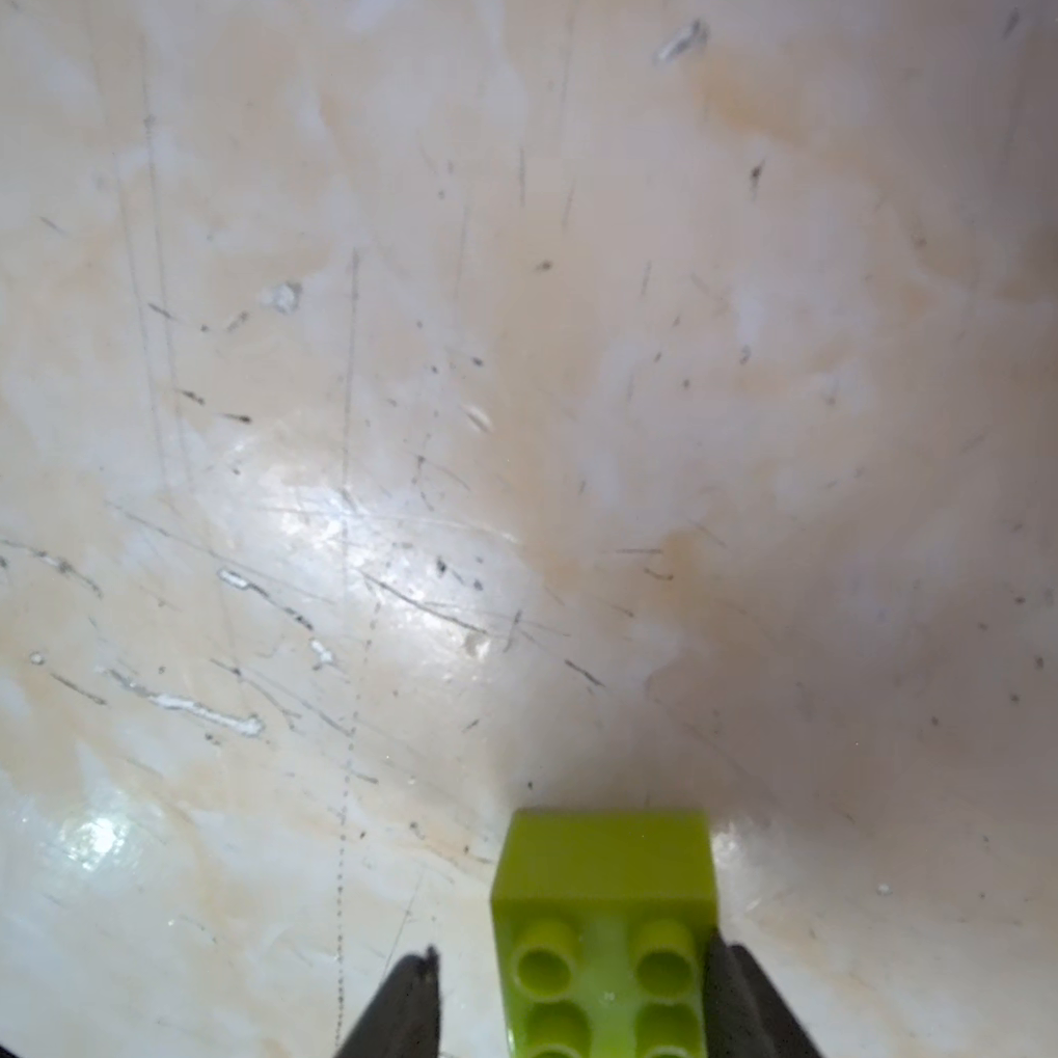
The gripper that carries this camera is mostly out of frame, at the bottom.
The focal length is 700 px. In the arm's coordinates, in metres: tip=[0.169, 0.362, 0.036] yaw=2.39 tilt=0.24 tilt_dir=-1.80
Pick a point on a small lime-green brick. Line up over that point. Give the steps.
Small lime-green brick: at (604, 894)
Going straight down, the gripper lands at: (574, 989)
Gap right in the picture ~ 0.003 m
Gap up in the picture ~ 0.011 m
Picture right, in the arm's axes = (cos(yaw), sin(yaw)) = (cos(2.39), sin(2.39)) = (-0.731, 0.683)
Picture up, in the arm's axes = (-sin(yaw), cos(yaw)) = (-0.683, -0.731)
Move = gap right * picture right + gap up * picture up = 0.003 * (-0.731, 0.683) + 0.011 * (-0.683, -0.731) = (-0.010, -0.006) m
Target = tip + move = (0.169, 0.362) + (-0.010, -0.006) = (0.159, 0.356) m
Distance to move = sqrt((-0.010)**2 + (-0.006)**2) = 0.012 m
Lined up before the move (within 0.02 m)? 0.012 < 0.02, so yes
